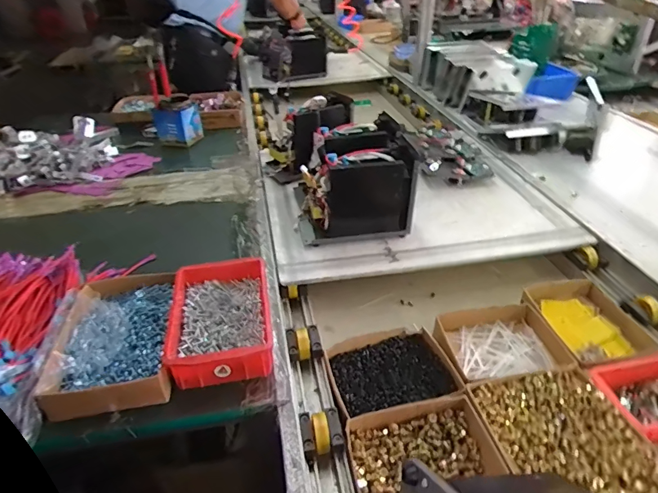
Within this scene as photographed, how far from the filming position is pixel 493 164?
1.05 m

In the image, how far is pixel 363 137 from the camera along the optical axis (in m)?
0.90

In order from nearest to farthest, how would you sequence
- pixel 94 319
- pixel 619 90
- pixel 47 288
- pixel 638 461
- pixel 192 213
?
pixel 638 461 < pixel 94 319 < pixel 47 288 < pixel 192 213 < pixel 619 90

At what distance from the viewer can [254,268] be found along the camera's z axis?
71.0cm

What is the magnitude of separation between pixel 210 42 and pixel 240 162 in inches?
47.09

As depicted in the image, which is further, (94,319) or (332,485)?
(94,319)

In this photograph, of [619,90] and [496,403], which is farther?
[619,90]

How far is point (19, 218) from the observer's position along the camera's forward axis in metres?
0.97

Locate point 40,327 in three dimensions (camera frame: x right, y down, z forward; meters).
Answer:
(-0.403, 0.114, 0.622)

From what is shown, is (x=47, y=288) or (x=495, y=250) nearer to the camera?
(x=47, y=288)

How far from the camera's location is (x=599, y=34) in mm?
1724

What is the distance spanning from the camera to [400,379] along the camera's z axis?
64.5 cm

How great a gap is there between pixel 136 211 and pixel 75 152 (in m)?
0.33

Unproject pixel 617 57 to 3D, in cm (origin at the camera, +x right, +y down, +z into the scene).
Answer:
(115.9, -76.2, 178.8)

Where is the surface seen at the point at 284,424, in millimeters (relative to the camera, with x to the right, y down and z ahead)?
(-53, 209, 522)

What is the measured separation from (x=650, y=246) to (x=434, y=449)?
583 millimetres

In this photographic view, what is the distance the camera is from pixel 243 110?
143.8 centimetres

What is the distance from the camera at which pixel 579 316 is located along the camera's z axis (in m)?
0.74

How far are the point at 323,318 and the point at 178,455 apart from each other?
0.37 meters

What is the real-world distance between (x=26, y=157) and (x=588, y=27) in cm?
196.9

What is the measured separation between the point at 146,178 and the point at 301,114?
1.420ft

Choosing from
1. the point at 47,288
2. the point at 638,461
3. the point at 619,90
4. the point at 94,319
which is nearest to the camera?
the point at 638,461

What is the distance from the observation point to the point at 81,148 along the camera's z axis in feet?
3.84
